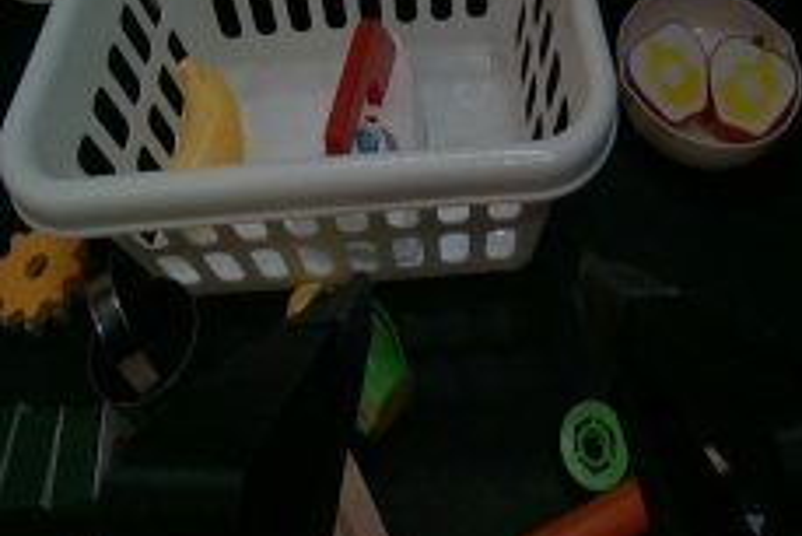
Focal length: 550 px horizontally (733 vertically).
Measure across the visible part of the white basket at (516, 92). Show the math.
True span ≈ 28.5 cm
Opposite edges: (18, 88), (605, 39)
Apparent span = sqrt((605 - 18)^2 + (88 - 39)^2) = 589 px
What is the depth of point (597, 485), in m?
0.275
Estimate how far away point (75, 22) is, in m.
0.292
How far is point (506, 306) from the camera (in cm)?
33.2
